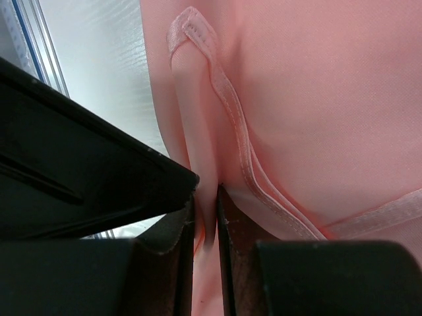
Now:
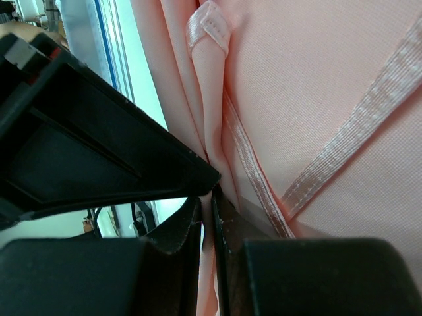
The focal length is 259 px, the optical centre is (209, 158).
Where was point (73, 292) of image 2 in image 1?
on the gripper
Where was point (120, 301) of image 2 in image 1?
on the gripper
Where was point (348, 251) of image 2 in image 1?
on the gripper
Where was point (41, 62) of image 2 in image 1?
moved
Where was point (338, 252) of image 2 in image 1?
on the gripper
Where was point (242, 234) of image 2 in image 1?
on the gripper
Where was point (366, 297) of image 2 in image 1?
on the gripper
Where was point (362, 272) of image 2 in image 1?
on the gripper
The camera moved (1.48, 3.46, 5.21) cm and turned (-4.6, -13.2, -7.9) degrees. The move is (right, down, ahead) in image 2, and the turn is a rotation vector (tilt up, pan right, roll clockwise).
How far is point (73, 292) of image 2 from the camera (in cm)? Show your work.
Same point in image 1: it moves with the camera, so can't triangulate
Depth ≈ 3.0 cm
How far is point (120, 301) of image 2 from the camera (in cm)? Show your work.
Same point in image 1: it moves with the camera, so can't triangulate
Depth ≈ 3.5 cm
